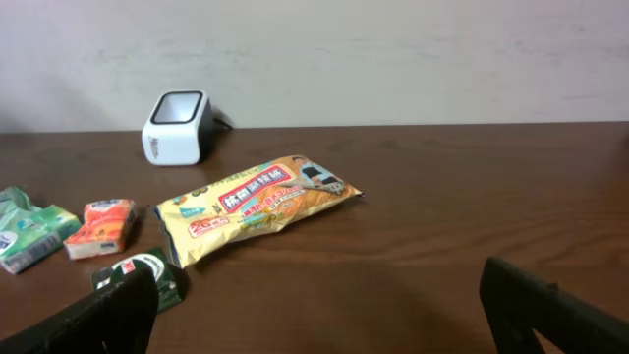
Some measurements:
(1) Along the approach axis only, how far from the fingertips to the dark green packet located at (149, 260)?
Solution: 165 millimeters
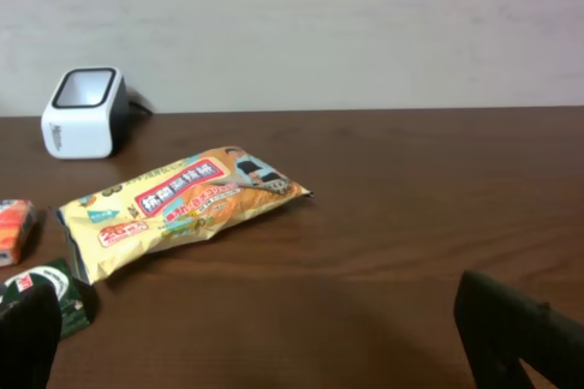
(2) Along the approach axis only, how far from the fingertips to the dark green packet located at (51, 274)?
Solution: 165 millimeters
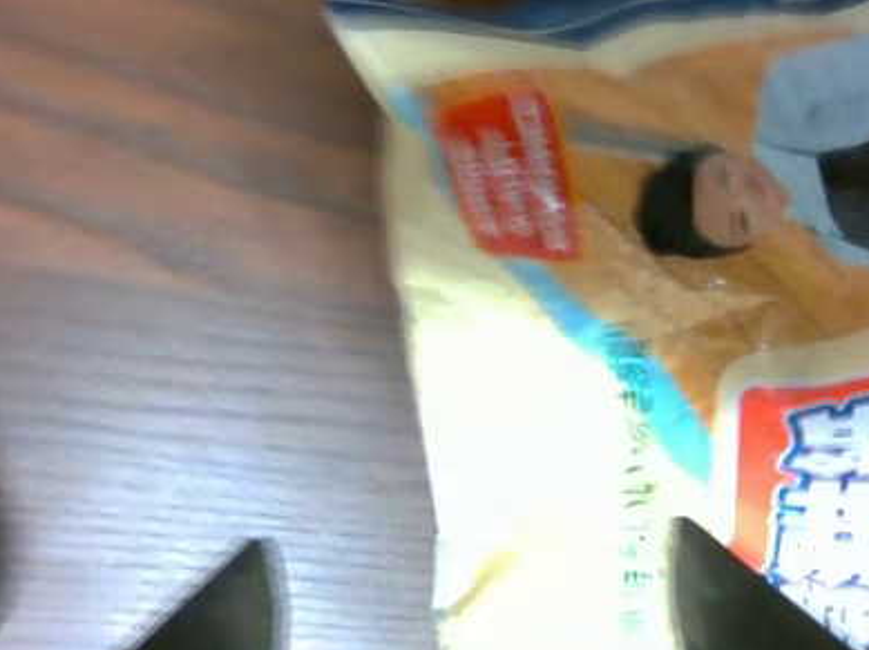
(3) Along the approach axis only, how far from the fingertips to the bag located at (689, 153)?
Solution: 45 millimeters
